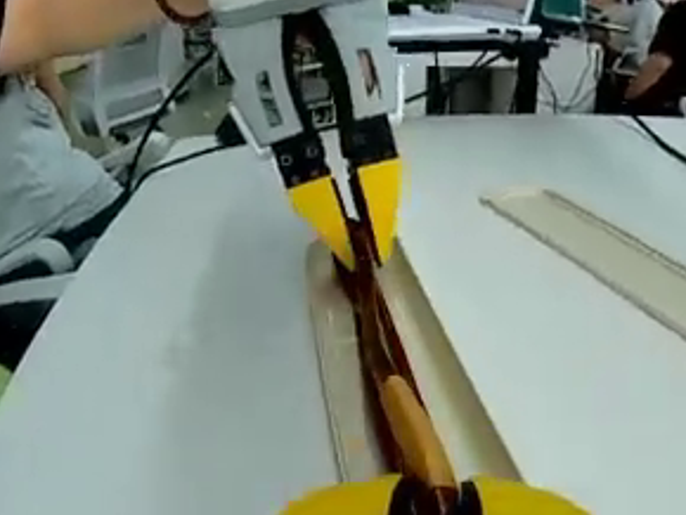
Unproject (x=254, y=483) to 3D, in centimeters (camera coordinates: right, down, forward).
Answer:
(-3.5, 8.0, 16.5)

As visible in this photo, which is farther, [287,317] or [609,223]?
[609,223]

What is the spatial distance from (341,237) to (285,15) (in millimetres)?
107

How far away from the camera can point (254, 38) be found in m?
0.211

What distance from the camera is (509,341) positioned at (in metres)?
0.222

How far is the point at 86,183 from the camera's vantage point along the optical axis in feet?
2.665

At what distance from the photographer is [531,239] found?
30.8 cm

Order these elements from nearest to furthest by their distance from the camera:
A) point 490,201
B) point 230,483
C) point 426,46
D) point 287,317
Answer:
point 230,483 → point 287,317 → point 490,201 → point 426,46

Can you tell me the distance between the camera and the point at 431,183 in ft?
1.332

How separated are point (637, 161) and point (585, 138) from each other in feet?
0.287

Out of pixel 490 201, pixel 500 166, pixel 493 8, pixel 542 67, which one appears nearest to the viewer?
pixel 490 201

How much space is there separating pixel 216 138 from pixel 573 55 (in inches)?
66.95

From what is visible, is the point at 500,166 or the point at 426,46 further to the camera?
the point at 426,46

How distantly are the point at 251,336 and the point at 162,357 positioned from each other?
47 millimetres

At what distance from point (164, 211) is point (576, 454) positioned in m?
0.345

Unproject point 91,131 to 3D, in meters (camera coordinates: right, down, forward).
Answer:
(-1.384, -0.658, 2.399)

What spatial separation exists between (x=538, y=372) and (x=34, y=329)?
18.36 inches

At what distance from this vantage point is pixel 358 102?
0.725 feet

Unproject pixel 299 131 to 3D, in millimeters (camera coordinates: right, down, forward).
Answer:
(-21, -56, 219)

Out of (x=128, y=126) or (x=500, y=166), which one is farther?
(x=128, y=126)

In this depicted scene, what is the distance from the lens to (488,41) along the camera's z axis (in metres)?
0.551

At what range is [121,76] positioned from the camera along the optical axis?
8.203ft

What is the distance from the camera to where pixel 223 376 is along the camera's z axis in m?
0.217
